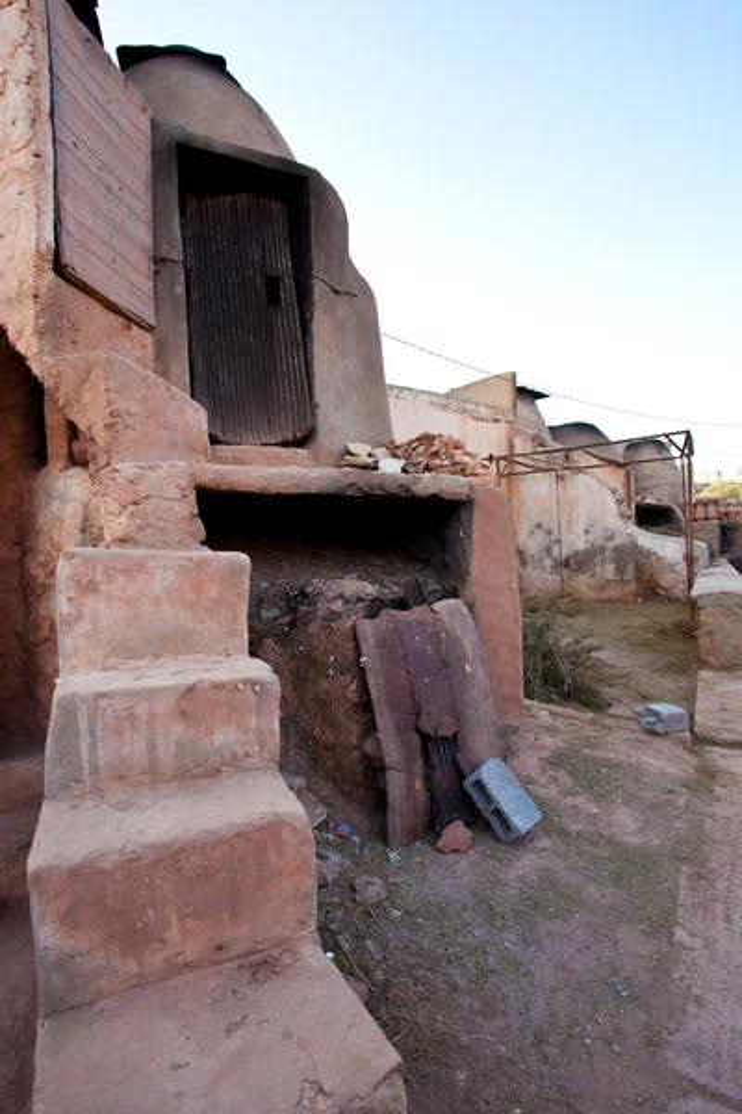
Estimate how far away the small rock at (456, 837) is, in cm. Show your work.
Opposite edges: (436, 841), (473, 841)
Physical span ≈ 15.1 cm
Span in pixels = 473 − 436 = 37 px
Focal length ≈ 620 px
Depth = focal length × physical span / span in pixels = 620 × 15.1 / 37 = 253.0 cm
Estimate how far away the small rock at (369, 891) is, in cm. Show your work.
Opposite edges: (352, 890), (386, 890)
Physical span ≈ 12.3 cm
Span in pixels = 386 − 352 = 34 px
Depth = focal length × physical span / span in pixels = 620 × 12.3 / 34 = 224.3 cm
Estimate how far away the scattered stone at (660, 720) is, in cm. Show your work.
Opposite edges: (638, 718), (689, 718)
Physical span ≈ 31.4 cm
Span in pixels = 689 − 638 = 51 px
Depth = focal length × physical span / span in pixels = 620 × 31.4 / 51 = 381.7 cm
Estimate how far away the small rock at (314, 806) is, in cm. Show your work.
Opposite edges: (302, 789), (319, 827)
Physical span ≈ 17.9 cm
Span in pixels = √((319 − 302)² + (827 − 789)²) = 42 px
Depth = focal length × physical span / span in pixels = 620 × 17.9 / 42 = 264.2 cm
